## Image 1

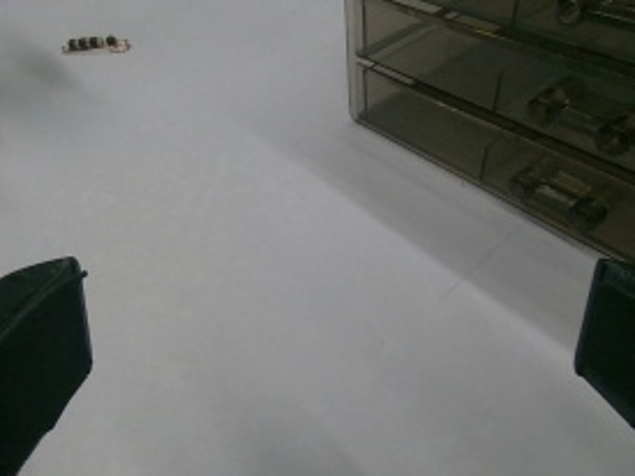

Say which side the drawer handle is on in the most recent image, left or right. right
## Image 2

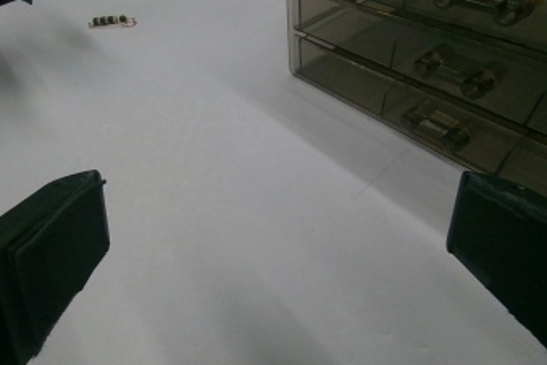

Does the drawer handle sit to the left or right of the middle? right
